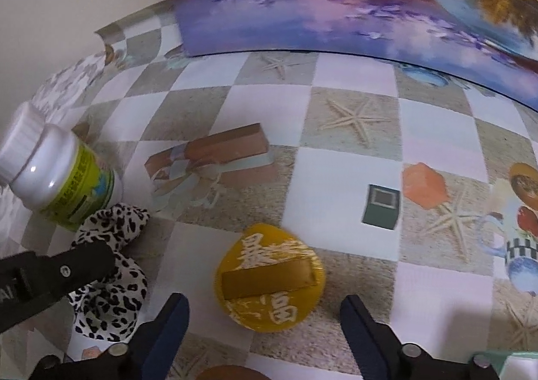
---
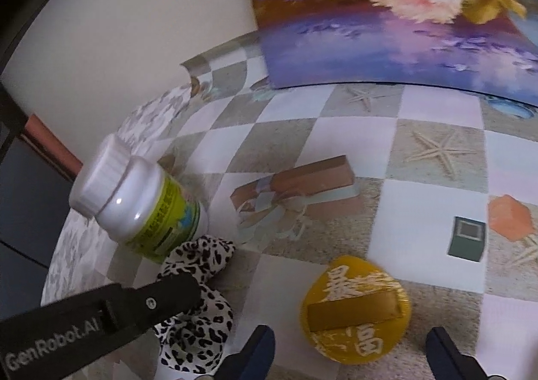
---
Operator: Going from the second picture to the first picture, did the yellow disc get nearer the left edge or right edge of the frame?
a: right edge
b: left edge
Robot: b
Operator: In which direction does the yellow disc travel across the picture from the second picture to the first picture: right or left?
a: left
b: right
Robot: a
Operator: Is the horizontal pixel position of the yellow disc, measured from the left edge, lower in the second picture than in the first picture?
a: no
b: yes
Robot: a
